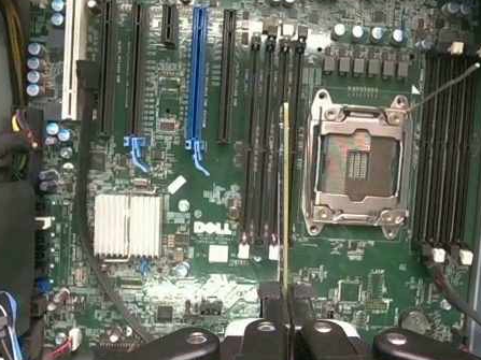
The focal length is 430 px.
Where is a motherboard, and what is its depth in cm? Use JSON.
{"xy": [265, 144], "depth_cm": 29.7}
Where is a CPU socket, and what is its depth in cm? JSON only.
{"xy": [358, 147], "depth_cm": 30.0}
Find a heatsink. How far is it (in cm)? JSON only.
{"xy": [128, 219], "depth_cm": 29.1}
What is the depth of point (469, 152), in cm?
30.4
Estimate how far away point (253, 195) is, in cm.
29.8
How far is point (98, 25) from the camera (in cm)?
28.9
